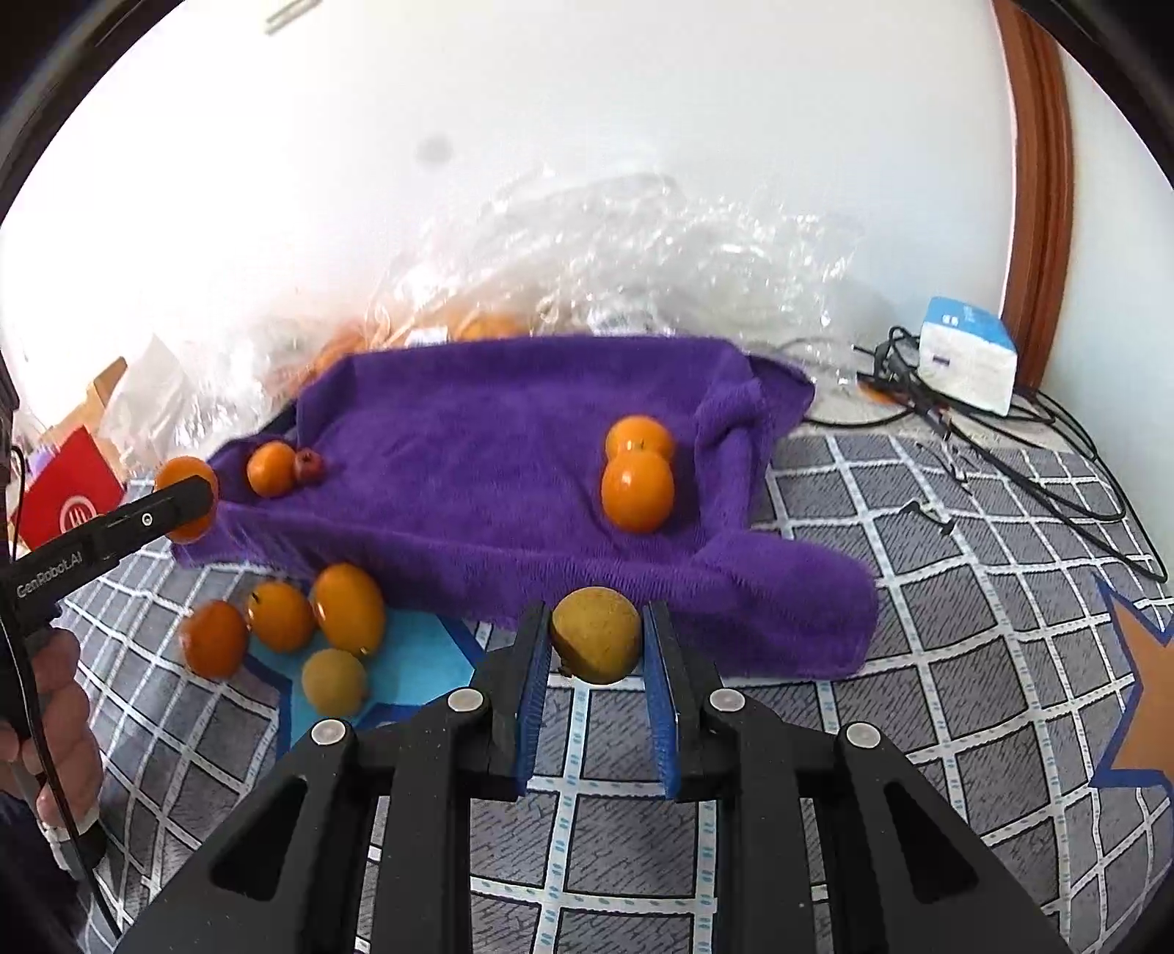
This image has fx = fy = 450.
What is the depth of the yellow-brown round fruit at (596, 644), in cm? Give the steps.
Actual size ≈ 2.5 cm
Endpoints: (596, 587), (596, 685)
Size in pixels = 685 − 587 = 98 px
Depth = focal length × actual size / size in pixels = 450 × 2.5 / 98 = 11.5 cm
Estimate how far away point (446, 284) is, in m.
0.388
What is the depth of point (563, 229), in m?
0.360
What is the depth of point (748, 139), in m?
0.300
